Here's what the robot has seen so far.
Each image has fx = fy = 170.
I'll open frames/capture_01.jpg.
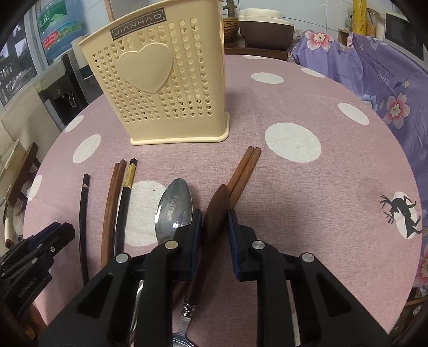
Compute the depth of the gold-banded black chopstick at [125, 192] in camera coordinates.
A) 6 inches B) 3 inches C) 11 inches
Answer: A) 6 inches
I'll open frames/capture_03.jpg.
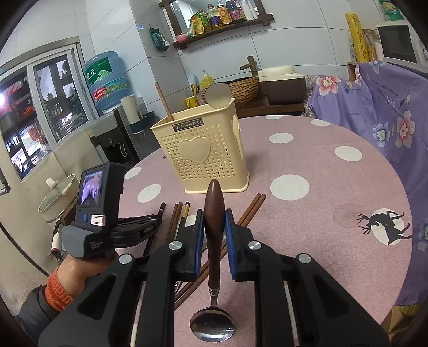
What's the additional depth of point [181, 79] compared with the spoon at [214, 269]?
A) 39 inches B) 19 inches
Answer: A) 39 inches
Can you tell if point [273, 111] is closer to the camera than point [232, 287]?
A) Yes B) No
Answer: B) No
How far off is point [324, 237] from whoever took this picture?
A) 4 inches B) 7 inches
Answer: B) 7 inches
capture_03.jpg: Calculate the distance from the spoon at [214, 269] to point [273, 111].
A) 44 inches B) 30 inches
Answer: B) 30 inches
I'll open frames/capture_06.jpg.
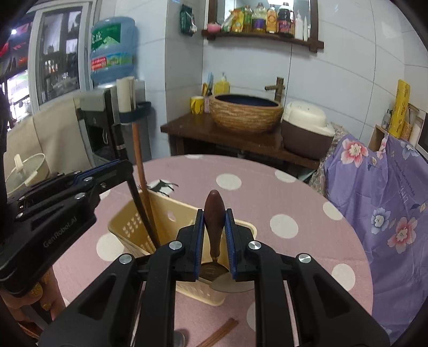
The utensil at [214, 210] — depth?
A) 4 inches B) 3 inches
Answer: A) 4 inches
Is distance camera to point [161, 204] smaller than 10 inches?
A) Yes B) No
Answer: A) Yes
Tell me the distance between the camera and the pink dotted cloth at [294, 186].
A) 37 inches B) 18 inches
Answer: B) 18 inches
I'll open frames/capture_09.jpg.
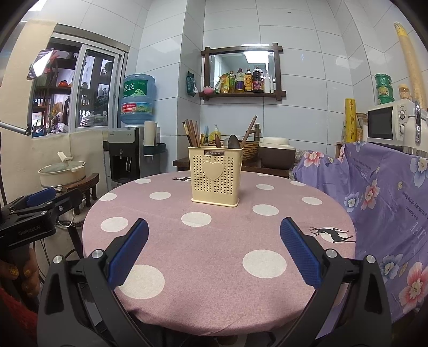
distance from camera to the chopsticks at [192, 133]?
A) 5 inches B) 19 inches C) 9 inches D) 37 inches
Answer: B) 19 inches
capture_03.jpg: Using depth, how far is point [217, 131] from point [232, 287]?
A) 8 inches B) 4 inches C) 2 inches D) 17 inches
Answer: A) 8 inches
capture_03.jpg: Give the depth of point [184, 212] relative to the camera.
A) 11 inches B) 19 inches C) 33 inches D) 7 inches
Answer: A) 11 inches
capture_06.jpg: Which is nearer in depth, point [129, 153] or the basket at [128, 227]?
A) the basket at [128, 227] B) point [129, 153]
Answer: A) the basket at [128, 227]
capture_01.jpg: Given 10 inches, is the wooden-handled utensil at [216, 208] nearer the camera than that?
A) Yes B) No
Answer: A) Yes
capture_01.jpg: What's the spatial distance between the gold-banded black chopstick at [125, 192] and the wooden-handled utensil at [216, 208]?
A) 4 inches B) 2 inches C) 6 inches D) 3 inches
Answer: A) 4 inches
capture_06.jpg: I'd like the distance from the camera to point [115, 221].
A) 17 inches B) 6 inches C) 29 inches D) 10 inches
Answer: B) 6 inches
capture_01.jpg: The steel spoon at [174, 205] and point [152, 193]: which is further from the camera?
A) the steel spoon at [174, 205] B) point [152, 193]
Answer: B) point [152, 193]
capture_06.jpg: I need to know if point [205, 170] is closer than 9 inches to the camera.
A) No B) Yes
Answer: A) No
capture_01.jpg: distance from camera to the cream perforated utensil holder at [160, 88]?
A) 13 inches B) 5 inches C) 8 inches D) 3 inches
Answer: B) 5 inches
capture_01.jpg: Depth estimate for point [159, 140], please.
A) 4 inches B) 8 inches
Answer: B) 8 inches
